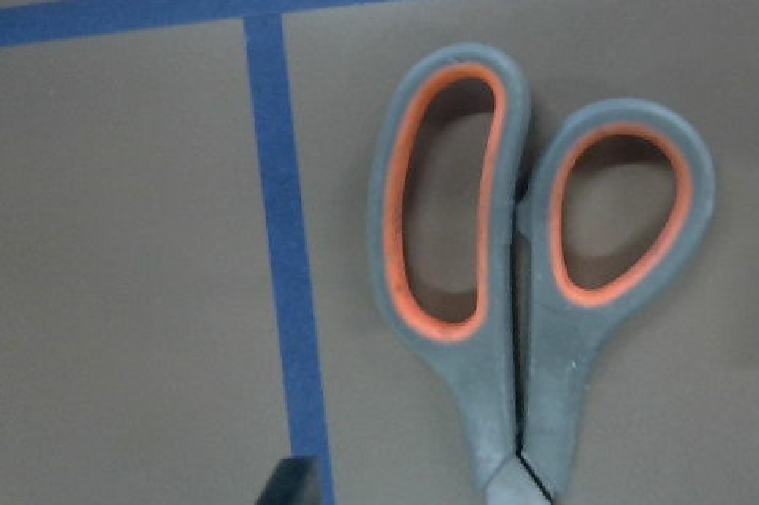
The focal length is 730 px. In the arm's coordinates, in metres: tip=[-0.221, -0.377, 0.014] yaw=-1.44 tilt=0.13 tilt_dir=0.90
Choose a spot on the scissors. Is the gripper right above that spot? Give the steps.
Scissors: pixel (520, 453)
Going straight down, the gripper lands at: (539, 454)
Offset right in the image: about -0.004 m
Offset up in the image: about -0.001 m
Image right, in the arm's axes = (cos(yaw), sin(yaw)) = (cos(-1.44), sin(-1.44)) = (0.130, -0.991)
Image up, in the arm's axes = (-sin(yaw), cos(yaw)) = (0.991, 0.130)
Move = offset right * image right + offset up * image up = -0.004 * (0.130, -0.991) + (-0.001) * (0.991, 0.130) = (-0.002, 0.004) m
New position = tip + move = (-0.221, -0.377) + (-0.002, 0.004) = (-0.223, -0.373) m
Length of the move = sqrt((-0.002)^2 + 0.004^2) = 0.004 m
Lined up (within 0.02 m)? 0.004 < 0.02, so yes
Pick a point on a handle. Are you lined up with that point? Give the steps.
Handle: pixel (468, 351)
Going straight down, the gripper lands at: (539, 454)
Offset right in the image: about -0.016 m
Offset up in the image: about 0.025 m
Image right, in the arm's axes = (cos(yaw), sin(yaw)) = (cos(-1.44), sin(-1.44)) = (0.130, -0.991)
Image up, in the arm's axes = (-sin(yaw), cos(yaw)) = (0.991, 0.130)
Move = offset right * image right + offset up * image up = -0.016 * (0.130, -0.991) + 0.025 * (0.991, 0.130) = (0.023, 0.019) m
New position = tip + move = (-0.221, -0.377) + (0.023, 0.019) = (-0.198, -0.358) m
Length of the move = sqrt(0.023^2 + 0.019^2) = 0.030 m
Lined up (within 0.02 m)? 0.030 >= 0.02, so no
